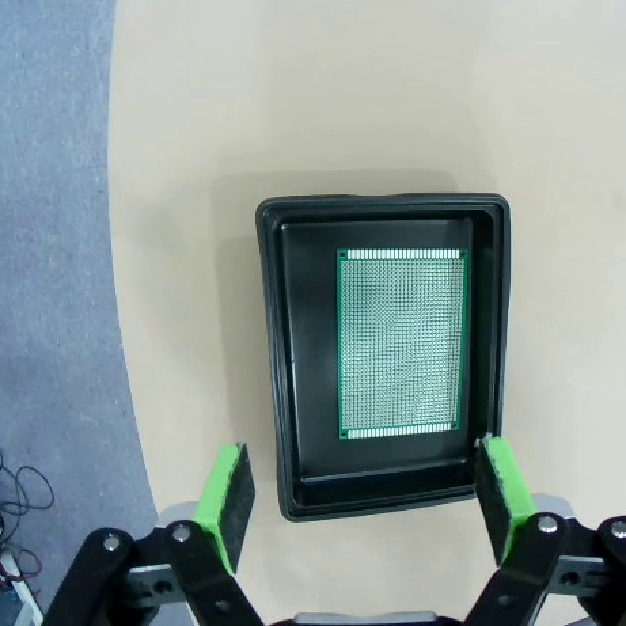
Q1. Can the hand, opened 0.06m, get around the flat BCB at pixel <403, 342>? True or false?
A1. false

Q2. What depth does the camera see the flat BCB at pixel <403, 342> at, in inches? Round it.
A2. 12in

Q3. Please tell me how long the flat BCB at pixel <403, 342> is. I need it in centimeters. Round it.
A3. 12cm

